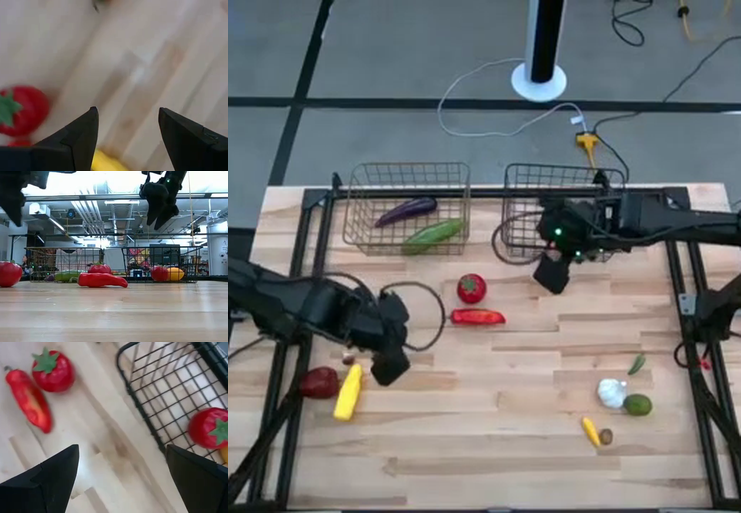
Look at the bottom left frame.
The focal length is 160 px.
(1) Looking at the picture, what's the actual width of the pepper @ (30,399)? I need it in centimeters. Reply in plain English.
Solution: The width across the pepper @ (30,399) works out to 4.5 cm.
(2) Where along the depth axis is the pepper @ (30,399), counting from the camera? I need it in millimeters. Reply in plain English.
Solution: The pepper @ (30,399) lies at roughly 259 mm from the camera.
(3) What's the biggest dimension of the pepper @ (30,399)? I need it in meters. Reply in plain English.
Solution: Tip to tip, the pepper @ (30,399) measures about 0.123 m.
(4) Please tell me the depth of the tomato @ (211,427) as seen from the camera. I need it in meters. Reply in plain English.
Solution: The tomato @ (211,427) is at a depth of 0.232 m.
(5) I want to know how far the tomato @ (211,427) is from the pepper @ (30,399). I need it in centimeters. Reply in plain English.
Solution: Measured in 3D, the distance from the tomato @ (211,427) to the pepper @ (30,399) is 29.3 cm.
